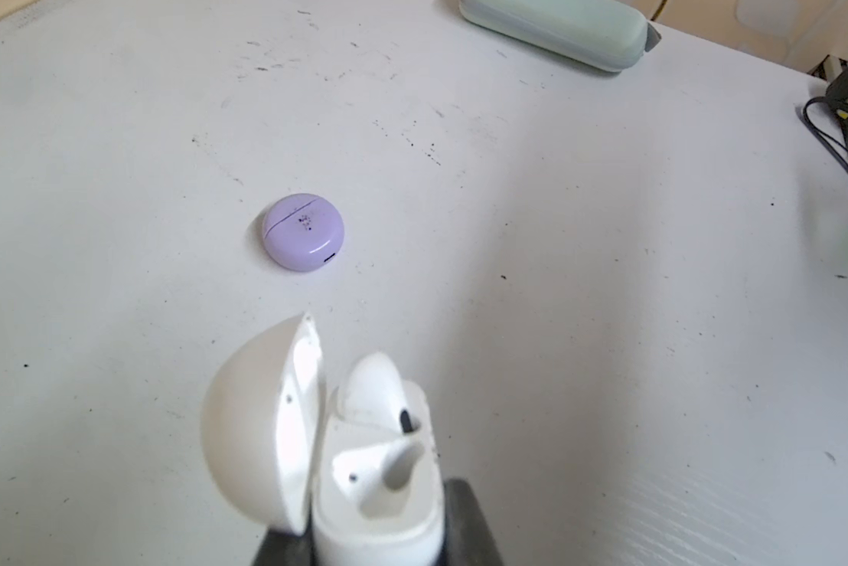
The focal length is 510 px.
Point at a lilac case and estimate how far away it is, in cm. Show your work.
Location: (301, 223)
Opposite edges: (262, 232), (344, 232)
Size in the image = 344 - 262 = 82 px
Actual size ≈ 4.8 cm
Distance from the camera = focal length · actual size / size in the image = 510 · 4.8 / 82 = 29.9 cm
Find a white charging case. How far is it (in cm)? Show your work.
Location: (317, 462)
Opposite edges: (283, 531), (430, 417)
Size in the image = √((430 - 283)² + (531 - 417)²) = 186 px
Actual size ≈ 3.3 cm
Distance from the camera = focal length · actual size / size in the image = 510 · 3.3 / 186 = 9.0 cm
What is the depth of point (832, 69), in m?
0.559
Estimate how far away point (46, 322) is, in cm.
27.3
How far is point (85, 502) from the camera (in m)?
0.224
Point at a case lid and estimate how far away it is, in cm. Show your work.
Location: (261, 404)
Opposite edges: (202, 412), (317, 426)
Size in the image = √((317 - 202)² + (426 - 412)²) = 116 px
Actual size ≈ 2.0 cm
Distance from the camera = focal length · actual size / size in the image = 510 · 2.0 / 116 = 8.8 cm
